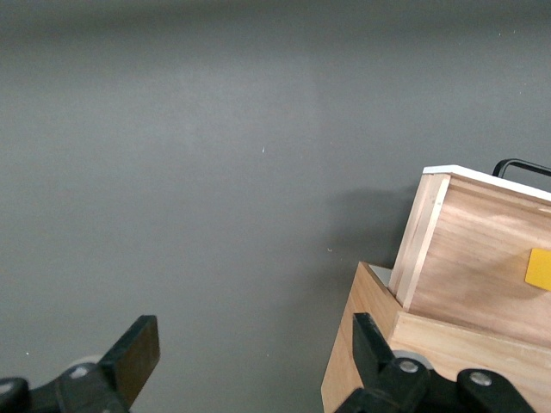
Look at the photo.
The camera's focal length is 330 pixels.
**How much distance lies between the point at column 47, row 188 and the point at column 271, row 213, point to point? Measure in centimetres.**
Around 39.4 cm.

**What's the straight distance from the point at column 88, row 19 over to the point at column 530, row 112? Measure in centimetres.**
Around 73.5 cm.

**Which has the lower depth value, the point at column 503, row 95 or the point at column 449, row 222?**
The point at column 449, row 222.

